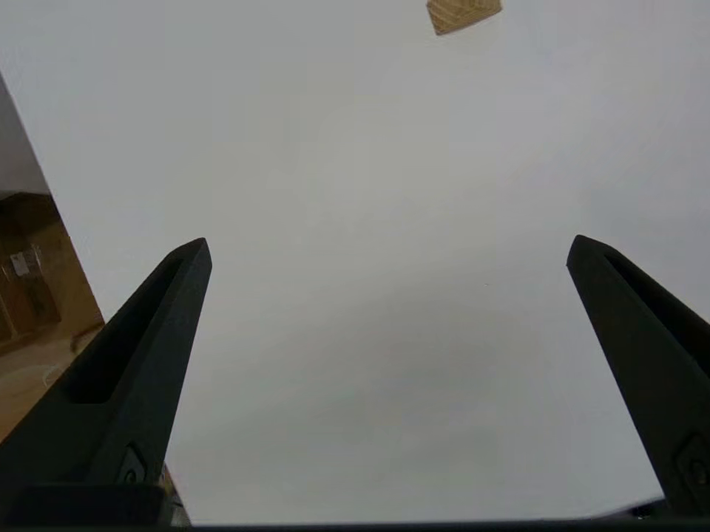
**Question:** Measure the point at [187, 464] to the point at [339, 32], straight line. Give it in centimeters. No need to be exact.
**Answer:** approximately 36 centimeters

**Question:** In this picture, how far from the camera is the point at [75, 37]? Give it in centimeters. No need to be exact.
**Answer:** approximately 37 centimeters

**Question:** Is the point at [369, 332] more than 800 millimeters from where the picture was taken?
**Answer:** no

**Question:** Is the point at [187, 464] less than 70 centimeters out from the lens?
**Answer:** yes

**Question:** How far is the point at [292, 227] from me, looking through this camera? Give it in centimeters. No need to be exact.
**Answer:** approximately 36 centimeters

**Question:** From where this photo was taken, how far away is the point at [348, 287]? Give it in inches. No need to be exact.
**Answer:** approximately 14 inches

